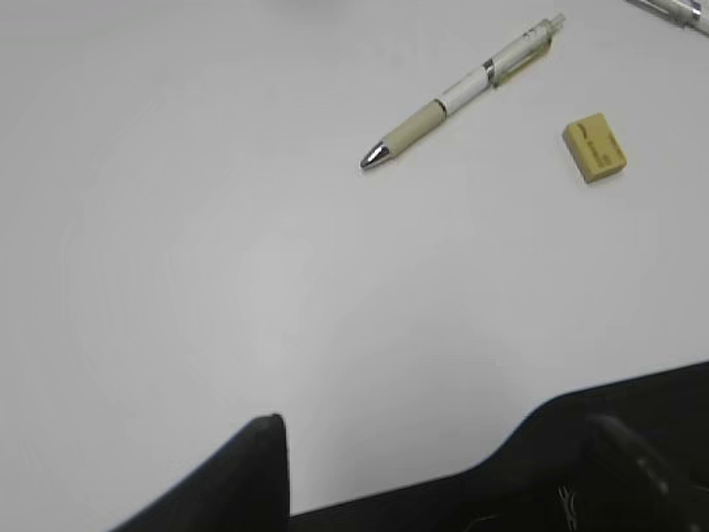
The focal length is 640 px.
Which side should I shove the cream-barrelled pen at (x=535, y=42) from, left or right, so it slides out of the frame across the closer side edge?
Left
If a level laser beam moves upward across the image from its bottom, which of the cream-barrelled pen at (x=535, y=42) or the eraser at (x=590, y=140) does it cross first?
The eraser
